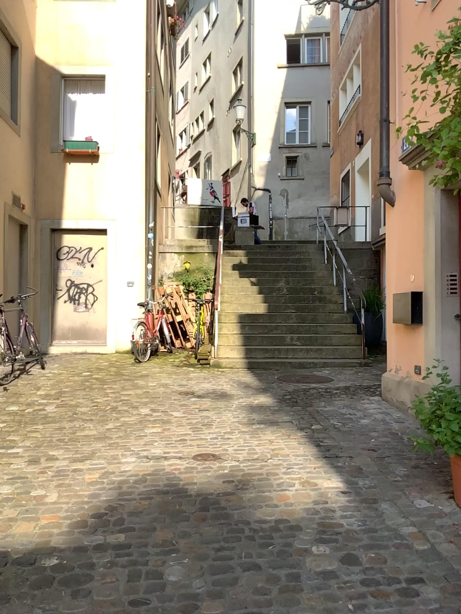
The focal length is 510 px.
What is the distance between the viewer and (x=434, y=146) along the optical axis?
2818mm

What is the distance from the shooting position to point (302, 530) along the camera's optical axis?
254cm

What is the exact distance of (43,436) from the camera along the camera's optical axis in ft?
13.4

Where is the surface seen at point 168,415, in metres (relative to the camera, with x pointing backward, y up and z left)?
(-4.66, -1.00, 0.58)

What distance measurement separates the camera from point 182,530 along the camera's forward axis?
256cm

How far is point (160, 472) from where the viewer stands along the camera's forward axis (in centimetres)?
333

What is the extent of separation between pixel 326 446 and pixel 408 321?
5.12ft

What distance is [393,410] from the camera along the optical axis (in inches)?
183

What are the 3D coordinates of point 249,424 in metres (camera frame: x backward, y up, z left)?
(-4.34, -1.01, -0.15)

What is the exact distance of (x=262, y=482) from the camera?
3.14m

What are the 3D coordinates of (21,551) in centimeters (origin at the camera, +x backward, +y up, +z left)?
(-241, -116, 99)

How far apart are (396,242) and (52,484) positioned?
360 cm

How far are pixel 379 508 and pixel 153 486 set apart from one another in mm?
1315

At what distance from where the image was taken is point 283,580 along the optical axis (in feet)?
7.00

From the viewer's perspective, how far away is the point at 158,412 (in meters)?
4.75

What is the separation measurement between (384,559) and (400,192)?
11.0ft

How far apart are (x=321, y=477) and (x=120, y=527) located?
1.27 metres
